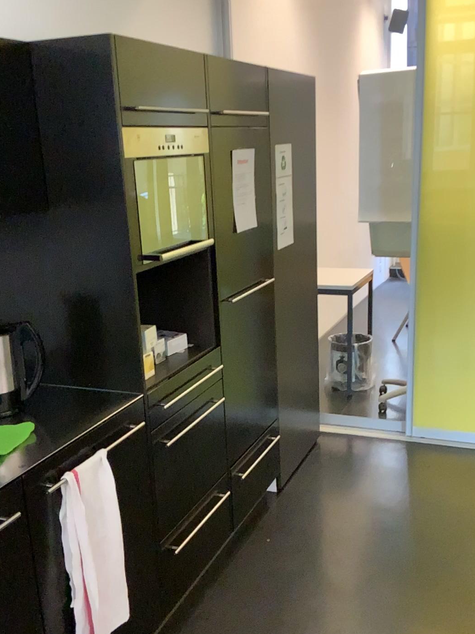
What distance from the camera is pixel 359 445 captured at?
3852 mm

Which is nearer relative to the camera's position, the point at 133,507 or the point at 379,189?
the point at 133,507

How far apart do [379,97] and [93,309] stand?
2554mm

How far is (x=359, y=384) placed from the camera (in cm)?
444

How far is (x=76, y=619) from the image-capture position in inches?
73.5

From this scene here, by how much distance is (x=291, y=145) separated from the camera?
3.20 metres

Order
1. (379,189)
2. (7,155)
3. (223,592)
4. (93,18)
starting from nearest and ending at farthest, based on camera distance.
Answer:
(7,155) → (223,592) → (93,18) → (379,189)

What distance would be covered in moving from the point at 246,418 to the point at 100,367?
3.21ft

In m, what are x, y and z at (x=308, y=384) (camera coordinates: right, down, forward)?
(0.37, 0.35, 3.75)

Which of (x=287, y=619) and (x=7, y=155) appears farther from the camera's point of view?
(x=287, y=619)

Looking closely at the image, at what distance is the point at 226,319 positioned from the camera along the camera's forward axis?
8.95ft

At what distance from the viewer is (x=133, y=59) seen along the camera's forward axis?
2047mm

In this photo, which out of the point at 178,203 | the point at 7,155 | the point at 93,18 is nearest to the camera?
the point at 7,155

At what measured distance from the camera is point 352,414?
168 inches

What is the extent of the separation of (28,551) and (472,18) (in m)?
3.01

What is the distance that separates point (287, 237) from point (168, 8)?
118 cm

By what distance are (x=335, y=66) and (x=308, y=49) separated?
228mm

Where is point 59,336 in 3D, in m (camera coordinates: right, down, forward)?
(-0.54, 0.06, 2.21)

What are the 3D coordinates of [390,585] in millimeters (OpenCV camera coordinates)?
(564, 992, 2613)

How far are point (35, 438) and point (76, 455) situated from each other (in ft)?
0.39

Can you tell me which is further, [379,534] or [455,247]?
[455,247]

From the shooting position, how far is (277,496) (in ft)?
10.9

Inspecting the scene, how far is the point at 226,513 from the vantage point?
2823 mm
